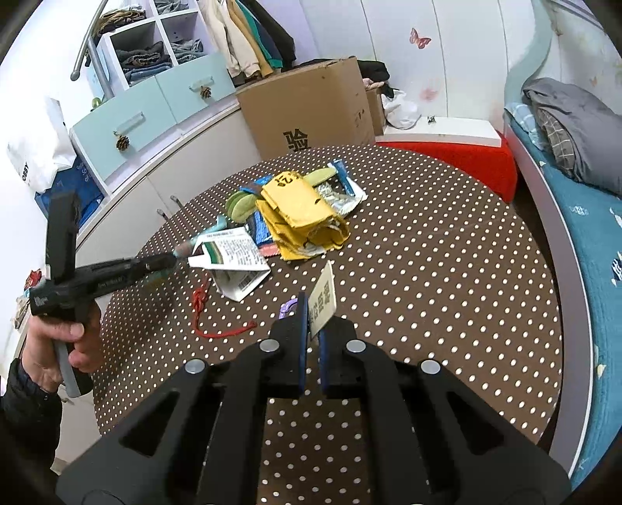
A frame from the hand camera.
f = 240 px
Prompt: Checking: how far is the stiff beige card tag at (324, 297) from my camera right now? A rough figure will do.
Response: 4 in

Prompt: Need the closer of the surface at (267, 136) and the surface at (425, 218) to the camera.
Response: the surface at (425, 218)

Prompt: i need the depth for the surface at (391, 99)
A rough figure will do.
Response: 42 in

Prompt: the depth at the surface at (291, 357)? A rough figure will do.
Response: 3 in

